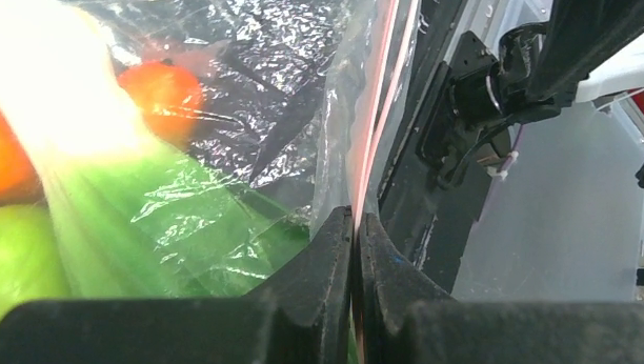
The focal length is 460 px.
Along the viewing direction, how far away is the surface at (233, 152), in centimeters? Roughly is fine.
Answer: 35 cm
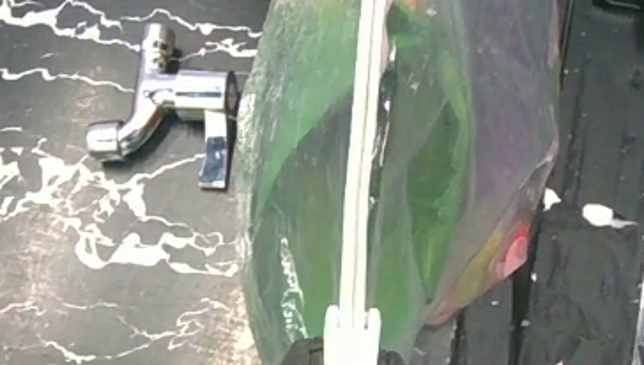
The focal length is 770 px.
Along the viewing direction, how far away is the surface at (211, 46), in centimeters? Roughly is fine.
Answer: 47 cm
